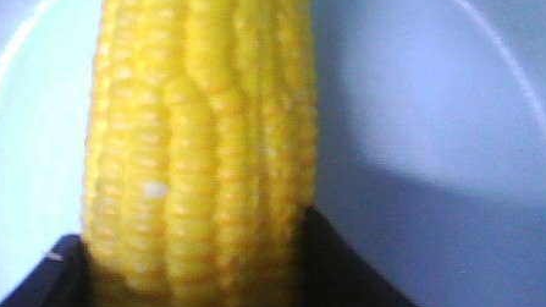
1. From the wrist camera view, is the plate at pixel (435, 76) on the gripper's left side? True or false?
False
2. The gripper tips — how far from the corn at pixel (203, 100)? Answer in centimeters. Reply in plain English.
The separation between the fingertips and the corn at pixel (203, 100) measures 3.6 centimeters.
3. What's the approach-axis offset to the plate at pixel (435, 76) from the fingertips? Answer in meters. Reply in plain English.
Along where the gripper points, the separation between its tips and the plate at pixel (435, 76) is 0.030 meters.
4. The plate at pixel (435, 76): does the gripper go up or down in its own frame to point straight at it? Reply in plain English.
For pointing at the plate at pixel (435, 76), the required vertical shift in the gripper's own frame is up.
